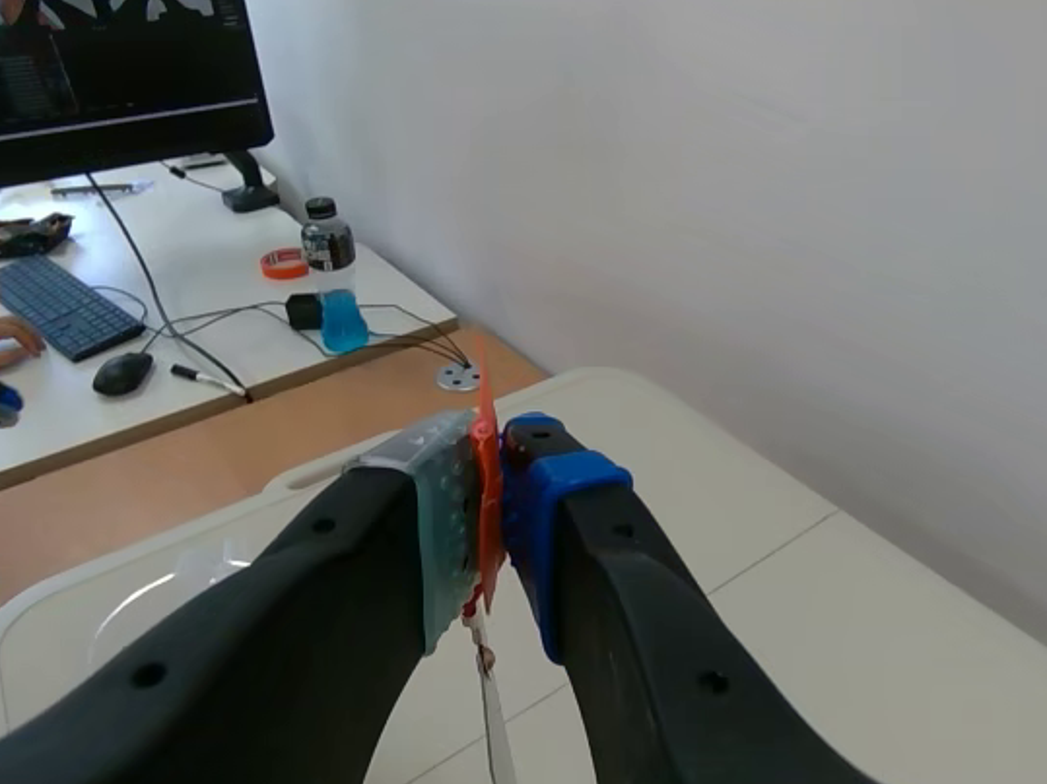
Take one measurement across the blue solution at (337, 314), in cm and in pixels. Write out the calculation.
Real size ≈ 9.3 cm
Edges: (328, 291), (351, 350)
Size in pixels = √((351 − 328)² + (350 − 291)²) = 63 px
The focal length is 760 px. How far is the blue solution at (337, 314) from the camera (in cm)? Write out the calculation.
Distance = focal length × real size ÷ size in pixels = 760 × 9.3 ÷ 63 = 112.2 cm
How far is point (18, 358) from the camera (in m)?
1.11
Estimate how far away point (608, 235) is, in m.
0.88
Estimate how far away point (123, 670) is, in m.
0.07
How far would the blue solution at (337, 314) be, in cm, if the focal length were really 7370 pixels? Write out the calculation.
Distance = focal length × real size ÷ size in pixels = 7370 × 9.3 ÷ 63 = 1088.0 cm
